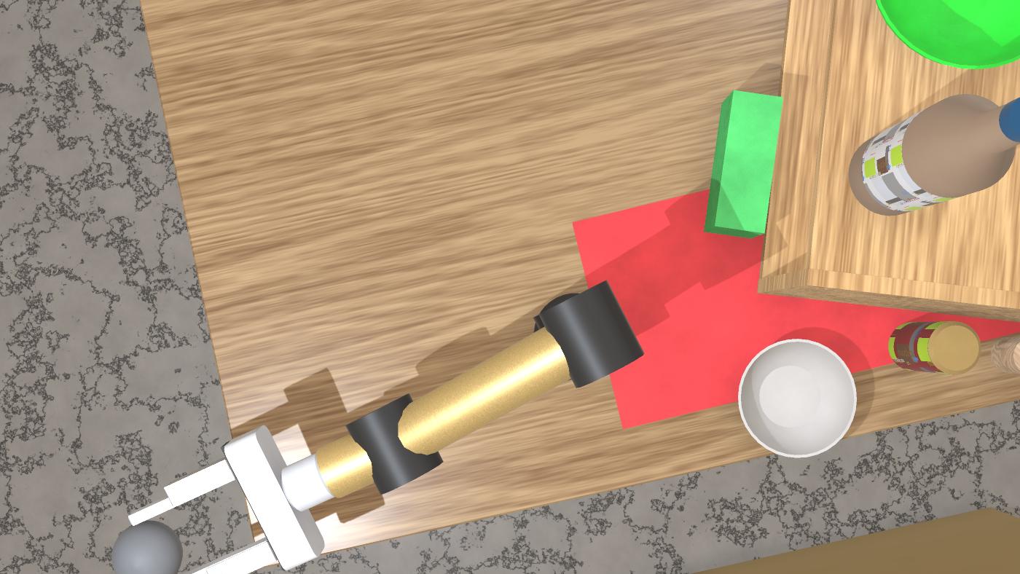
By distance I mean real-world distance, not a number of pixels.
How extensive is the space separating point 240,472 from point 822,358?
62.5 centimetres

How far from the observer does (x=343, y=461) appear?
112.1cm

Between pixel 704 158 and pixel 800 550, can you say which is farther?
pixel 800 550

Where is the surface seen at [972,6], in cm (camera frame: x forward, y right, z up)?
(110.5, 42.7, 25.9)

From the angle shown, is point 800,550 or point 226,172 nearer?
point 226,172

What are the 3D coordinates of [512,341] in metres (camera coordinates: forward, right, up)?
(1.323, 0.003, -0.060)

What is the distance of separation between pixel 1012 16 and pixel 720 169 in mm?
318

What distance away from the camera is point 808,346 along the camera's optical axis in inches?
50.86

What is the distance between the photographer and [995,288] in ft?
3.608

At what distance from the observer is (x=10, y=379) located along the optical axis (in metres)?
2.234

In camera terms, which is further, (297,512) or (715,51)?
(715,51)

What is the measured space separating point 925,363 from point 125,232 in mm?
1548

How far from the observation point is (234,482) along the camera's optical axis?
2226 mm

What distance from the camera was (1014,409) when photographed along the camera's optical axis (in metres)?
2.230

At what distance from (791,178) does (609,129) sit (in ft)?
0.678

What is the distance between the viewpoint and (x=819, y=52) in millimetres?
1317

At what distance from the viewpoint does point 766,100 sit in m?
1.259

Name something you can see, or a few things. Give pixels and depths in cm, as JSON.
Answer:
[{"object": "bottle", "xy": [936, 155], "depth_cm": 90.1}, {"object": "can", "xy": [935, 347], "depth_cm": 118.7}]
